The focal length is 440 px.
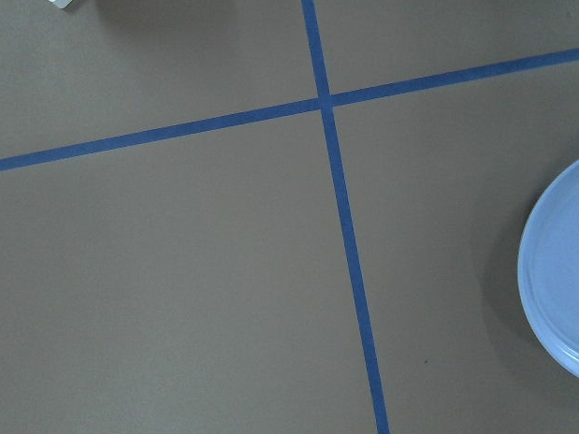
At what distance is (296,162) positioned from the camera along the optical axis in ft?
1.196

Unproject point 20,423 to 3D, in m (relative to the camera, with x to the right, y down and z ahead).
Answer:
(-0.242, 0.186, 0.389)

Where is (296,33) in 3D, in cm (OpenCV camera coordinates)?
(0.5, -15.1, 35.9)

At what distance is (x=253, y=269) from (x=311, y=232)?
6.0cm

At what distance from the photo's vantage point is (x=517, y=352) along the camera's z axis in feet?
1.196

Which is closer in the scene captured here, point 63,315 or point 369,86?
point 369,86

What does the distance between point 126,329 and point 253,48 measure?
26.4 centimetres

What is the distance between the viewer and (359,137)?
14.21 inches

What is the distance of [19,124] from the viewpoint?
37.5cm

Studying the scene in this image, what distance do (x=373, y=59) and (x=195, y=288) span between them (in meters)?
0.243

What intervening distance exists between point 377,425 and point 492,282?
0.510 ft

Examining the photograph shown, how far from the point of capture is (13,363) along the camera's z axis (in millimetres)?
387

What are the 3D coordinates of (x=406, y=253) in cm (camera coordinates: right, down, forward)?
(9.8, 3.1, 36.4)

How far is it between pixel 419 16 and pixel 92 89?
0.279m

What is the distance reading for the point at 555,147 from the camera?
354 mm

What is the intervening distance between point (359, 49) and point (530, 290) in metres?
0.240

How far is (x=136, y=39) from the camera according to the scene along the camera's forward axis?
1.200 feet

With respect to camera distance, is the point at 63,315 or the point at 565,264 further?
the point at 63,315

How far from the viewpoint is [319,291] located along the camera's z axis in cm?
36.9

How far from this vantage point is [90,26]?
0.367 metres
